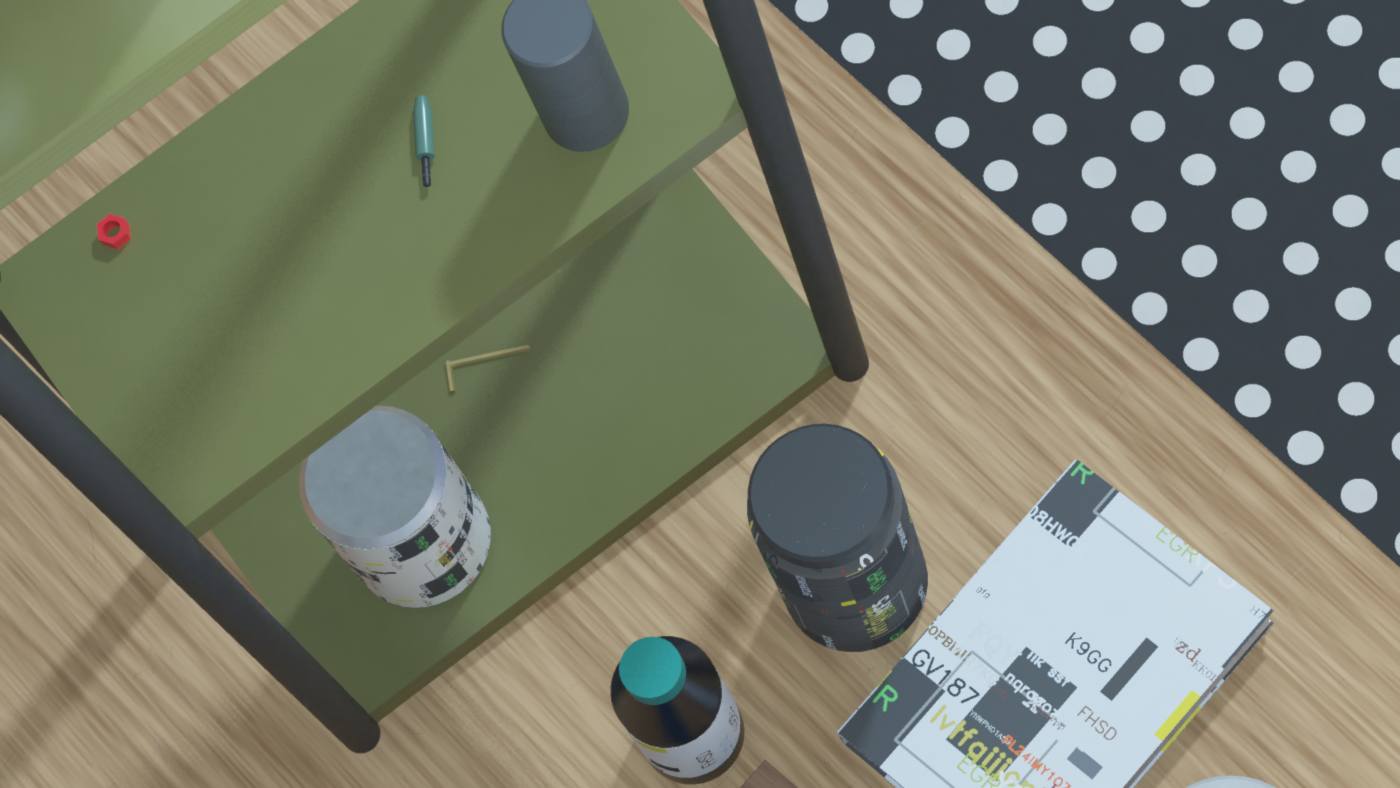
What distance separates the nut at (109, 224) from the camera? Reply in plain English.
I'd say 1.49 meters.
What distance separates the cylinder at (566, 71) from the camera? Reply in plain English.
I'd say 1.39 meters.
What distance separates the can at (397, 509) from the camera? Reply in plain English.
I'd say 1.64 meters.
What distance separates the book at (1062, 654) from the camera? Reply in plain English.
I'd say 1.67 meters.
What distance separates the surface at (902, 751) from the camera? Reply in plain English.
I'd say 1.67 meters.
